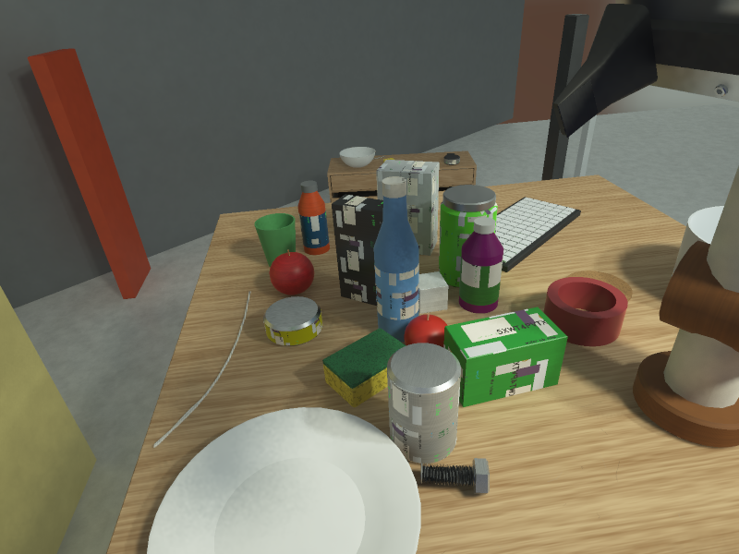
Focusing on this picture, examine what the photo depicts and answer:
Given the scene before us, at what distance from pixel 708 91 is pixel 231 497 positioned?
49.5 centimetres

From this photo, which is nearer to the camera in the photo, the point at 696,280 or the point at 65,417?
the point at 696,280

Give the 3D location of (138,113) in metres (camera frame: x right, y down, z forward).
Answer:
(-1.259, -0.892, 2.543)

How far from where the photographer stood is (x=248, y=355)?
66.3 centimetres

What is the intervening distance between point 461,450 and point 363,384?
0.133 meters

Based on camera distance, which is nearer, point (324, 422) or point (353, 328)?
point (324, 422)

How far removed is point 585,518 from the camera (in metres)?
0.437

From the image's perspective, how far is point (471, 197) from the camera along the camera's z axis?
28.32 inches

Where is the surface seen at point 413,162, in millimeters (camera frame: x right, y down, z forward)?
(80, -207, 850)

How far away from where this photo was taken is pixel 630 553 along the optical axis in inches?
16.09

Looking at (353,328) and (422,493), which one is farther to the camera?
(353,328)

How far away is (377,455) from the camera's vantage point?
48.9cm

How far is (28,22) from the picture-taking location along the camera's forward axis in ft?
6.890

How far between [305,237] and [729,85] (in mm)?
756

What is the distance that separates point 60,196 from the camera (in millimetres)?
2418

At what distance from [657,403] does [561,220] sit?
1.667 ft

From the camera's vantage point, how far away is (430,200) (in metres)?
0.823
